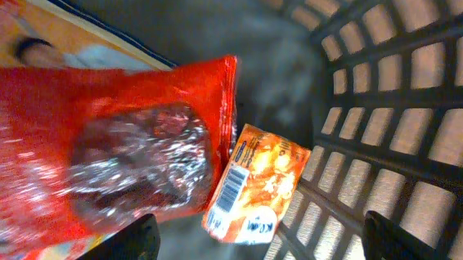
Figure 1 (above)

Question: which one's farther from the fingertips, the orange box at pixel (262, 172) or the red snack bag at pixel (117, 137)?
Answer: the red snack bag

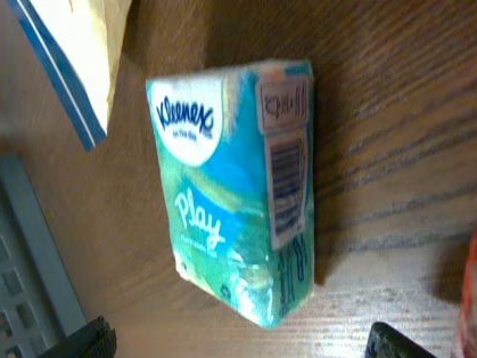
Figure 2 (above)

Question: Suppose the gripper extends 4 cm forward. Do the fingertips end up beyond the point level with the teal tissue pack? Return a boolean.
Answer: true

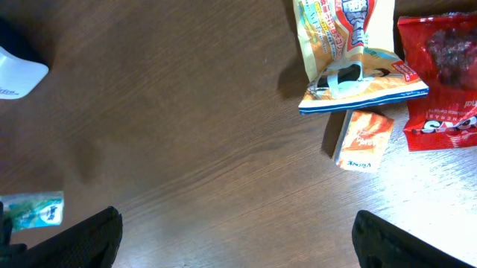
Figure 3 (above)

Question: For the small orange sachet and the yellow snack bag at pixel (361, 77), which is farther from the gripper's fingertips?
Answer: the small orange sachet

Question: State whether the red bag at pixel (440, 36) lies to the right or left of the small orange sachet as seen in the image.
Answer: right

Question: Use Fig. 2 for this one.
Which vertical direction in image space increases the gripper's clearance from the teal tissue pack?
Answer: down

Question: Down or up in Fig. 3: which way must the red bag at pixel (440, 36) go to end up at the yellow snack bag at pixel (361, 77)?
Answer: down

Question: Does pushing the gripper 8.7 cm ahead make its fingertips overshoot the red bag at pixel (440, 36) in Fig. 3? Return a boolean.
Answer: false

